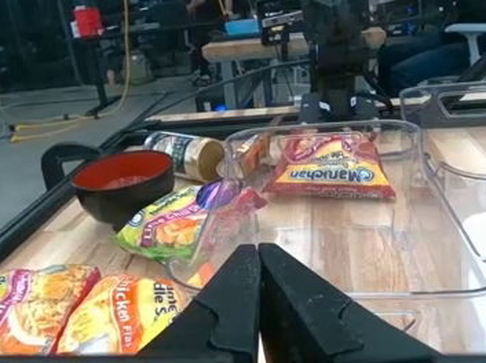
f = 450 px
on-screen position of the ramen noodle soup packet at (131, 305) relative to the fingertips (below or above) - Below
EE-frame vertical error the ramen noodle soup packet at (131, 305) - Down: 0.134 meters
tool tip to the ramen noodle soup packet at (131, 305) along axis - 0.173 meters
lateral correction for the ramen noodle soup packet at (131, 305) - Left
